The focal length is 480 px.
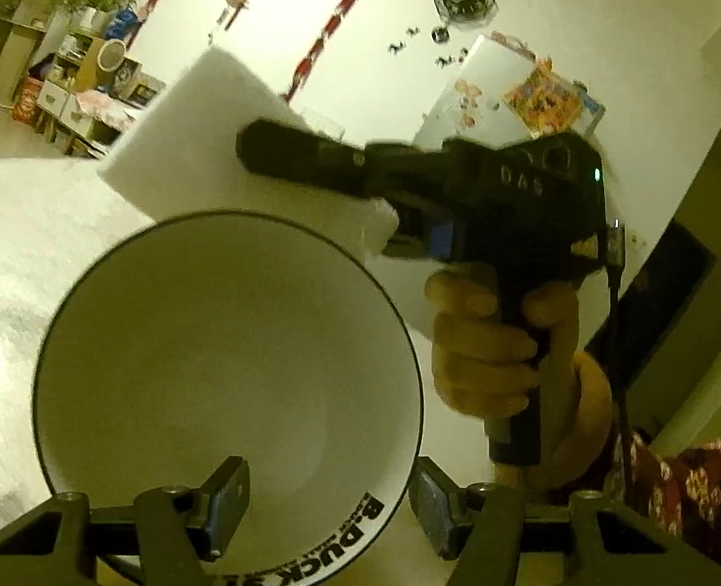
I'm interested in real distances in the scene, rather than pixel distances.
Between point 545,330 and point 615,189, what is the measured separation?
2297 mm

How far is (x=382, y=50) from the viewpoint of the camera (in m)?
2.477

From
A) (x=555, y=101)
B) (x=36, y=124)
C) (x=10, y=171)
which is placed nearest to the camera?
(x=10, y=171)

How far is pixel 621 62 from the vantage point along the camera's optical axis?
6.613 ft

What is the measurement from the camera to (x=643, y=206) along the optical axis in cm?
207.1

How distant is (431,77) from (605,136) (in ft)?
3.193

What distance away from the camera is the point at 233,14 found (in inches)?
107.54

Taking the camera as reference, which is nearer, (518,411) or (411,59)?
(518,411)

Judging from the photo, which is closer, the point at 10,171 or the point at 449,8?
the point at 10,171

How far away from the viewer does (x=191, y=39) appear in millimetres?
2846

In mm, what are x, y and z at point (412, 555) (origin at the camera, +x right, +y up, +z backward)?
(27, -127, -207)

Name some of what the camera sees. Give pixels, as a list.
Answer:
- sponge (206, 121)

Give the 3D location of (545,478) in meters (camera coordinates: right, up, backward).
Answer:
(0.114, -0.109, -0.259)

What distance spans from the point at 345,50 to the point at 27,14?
3407 mm

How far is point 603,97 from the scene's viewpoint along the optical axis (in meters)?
2.083

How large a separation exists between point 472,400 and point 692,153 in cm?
252.6

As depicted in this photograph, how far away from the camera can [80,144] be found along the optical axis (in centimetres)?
285.5

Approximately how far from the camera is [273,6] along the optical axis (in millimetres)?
2644
